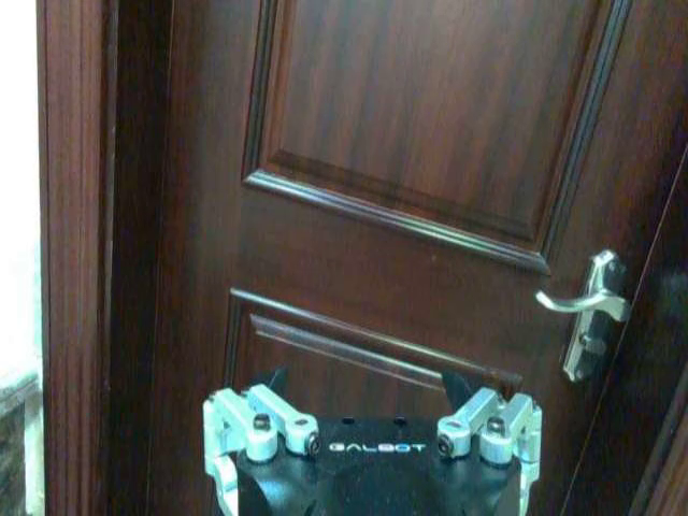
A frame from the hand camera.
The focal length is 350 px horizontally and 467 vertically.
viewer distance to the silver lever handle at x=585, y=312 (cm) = 47.0
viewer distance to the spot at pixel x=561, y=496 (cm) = 52.6
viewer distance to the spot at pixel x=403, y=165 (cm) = 47.1
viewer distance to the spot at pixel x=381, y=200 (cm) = 48.1
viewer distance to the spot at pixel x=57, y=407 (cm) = 44.9
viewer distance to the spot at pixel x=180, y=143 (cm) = 48.3
